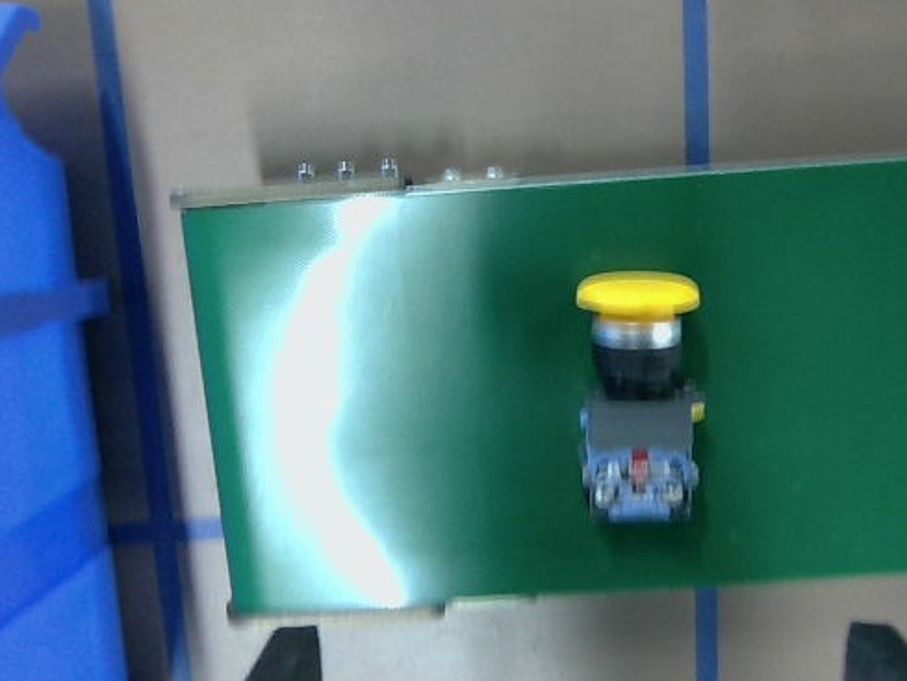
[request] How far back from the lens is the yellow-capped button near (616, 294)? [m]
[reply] Measured from the camera, the yellow-capped button near (616, 294) is 0.290 meters away.
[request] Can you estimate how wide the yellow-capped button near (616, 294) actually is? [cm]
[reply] From the image, the width of the yellow-capped button near (616, 294) is estimated at 1.7 centimeters.
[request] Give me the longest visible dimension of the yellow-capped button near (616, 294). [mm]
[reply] The overall length of the yellow-capped button near (616, 294) works out to 41 millimeters.
